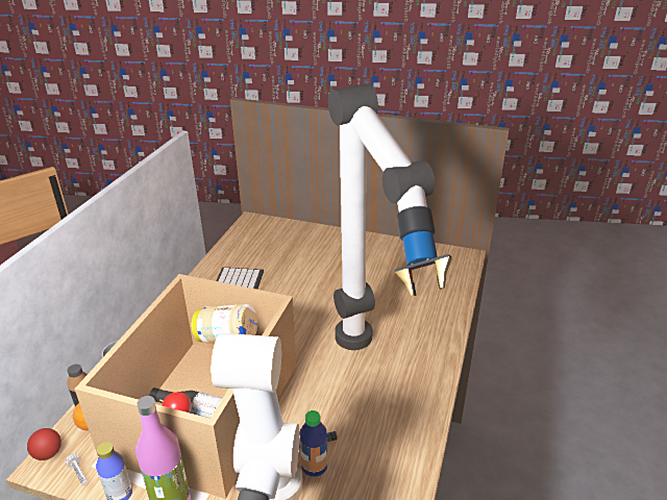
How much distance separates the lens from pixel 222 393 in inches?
57.48

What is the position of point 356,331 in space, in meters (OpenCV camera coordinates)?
(0.061, 0.212, 1.574)

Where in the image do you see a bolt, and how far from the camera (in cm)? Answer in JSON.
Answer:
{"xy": [74, 464], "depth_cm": 127.6}

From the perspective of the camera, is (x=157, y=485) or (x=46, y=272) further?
(x=46, y=272)

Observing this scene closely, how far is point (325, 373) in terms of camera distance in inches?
59.72

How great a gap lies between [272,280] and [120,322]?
1.673ft

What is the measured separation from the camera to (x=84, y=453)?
1321mm

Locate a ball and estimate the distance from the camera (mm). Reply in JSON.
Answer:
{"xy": [44, 444], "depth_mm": 1273}

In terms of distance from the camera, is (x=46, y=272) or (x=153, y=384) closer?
(x=153, y=384)

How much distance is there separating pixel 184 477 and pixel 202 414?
204 millimetres

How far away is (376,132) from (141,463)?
0.774 meters

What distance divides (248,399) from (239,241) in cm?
116.6

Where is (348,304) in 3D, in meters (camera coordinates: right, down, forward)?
(0.037, 0.136, 1.505)

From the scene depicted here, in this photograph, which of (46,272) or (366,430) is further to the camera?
(46,272)

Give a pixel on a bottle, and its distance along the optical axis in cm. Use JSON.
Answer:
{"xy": [159, 456], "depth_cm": 107.9}

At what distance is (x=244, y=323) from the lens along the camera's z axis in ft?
4.594

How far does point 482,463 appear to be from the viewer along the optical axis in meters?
2.272

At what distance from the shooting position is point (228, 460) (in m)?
1.206

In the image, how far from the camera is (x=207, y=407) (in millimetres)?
1351

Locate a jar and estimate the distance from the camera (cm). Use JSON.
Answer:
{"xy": [223, 322], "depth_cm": 140.0}

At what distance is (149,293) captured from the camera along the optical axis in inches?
80.60
